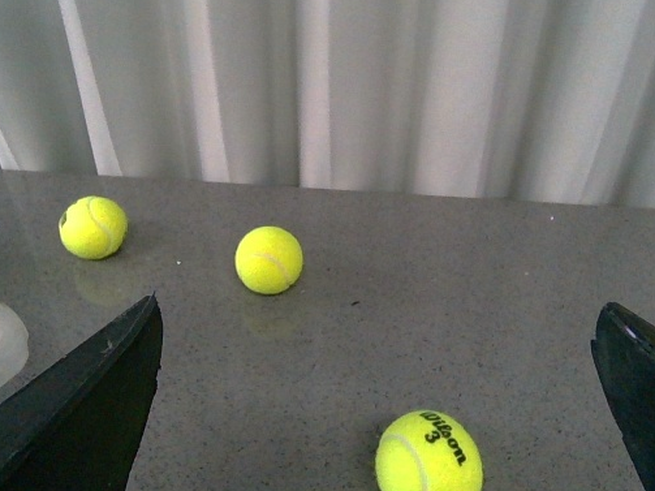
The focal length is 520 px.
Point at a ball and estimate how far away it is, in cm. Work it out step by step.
Pixel: (429, 464)
Opposite edges: (375, 457), (479, 457)
Apparent size = 479 - 375 = 104 px
Physical size ≈ 6.6 cm
Distance from the camera = focal length · physical size / apparent size = 520 · 6.6 / 104 = 33.0 cm
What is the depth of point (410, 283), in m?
0.549
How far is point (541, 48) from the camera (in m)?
0.631
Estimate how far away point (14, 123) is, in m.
0.707
